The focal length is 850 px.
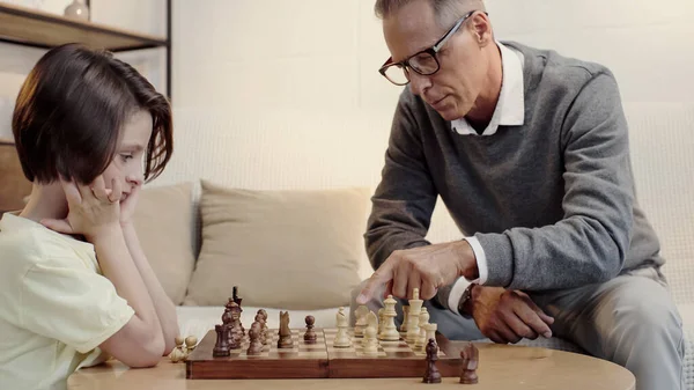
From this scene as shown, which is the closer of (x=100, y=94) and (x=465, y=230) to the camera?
(x=100, y=94)

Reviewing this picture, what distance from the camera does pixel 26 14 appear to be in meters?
3.13

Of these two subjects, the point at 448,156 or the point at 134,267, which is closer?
the point at 134,267

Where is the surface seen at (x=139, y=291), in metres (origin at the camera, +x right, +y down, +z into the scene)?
(-0.36, 0.16, 1.45)

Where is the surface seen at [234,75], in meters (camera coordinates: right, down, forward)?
(-0.48, -0.51, 3.59)

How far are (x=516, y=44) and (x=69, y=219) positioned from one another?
47.2 inches

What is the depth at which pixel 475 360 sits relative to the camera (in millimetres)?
1231

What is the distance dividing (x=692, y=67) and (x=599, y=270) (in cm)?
147

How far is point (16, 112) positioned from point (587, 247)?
3.64 ft

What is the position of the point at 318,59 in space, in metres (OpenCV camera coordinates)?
(-0.12, -0.55, 3.44)

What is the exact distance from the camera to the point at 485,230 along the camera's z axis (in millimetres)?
2088

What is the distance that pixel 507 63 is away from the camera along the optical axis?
2.02m

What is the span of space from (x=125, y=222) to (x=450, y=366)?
28.3 inches

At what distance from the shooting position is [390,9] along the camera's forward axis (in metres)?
1.91

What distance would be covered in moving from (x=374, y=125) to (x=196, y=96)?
3.51 feet

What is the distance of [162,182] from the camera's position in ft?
9.30

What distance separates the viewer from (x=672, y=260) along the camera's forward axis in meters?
2.47

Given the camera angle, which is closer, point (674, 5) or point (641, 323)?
point (641, 323)

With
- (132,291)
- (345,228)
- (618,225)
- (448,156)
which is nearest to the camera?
(132,291)

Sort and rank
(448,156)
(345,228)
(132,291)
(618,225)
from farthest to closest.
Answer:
(345,228), (448,156), (618,225), (132,291)

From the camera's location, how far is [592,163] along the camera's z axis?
1.81 meters

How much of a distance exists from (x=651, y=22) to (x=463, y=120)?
1256 mm

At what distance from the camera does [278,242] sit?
8.45 feet
